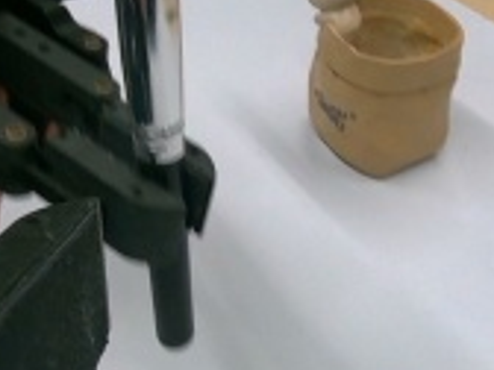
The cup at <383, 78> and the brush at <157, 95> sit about 175 mm from each other.
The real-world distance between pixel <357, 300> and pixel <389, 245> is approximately 39 mm.
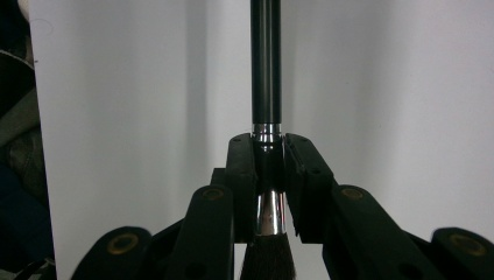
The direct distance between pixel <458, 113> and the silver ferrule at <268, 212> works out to 173 mm.
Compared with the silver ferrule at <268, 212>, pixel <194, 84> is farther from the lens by 71 mm.
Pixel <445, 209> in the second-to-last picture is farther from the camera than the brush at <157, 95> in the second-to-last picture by 175 mm.
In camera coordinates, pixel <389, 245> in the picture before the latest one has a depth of 311 mm.
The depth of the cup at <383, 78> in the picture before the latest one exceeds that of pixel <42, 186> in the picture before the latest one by 130 mm.
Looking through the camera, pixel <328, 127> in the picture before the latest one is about 349 mm away.
